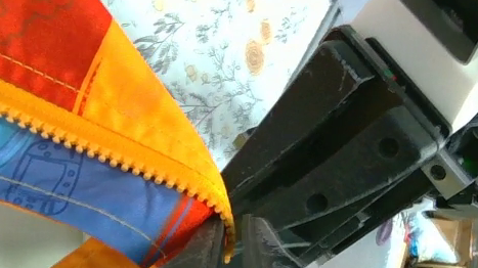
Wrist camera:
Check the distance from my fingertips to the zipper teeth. It measures 63 mm.
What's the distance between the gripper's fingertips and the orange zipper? Around 19 mm to the orange zipper.
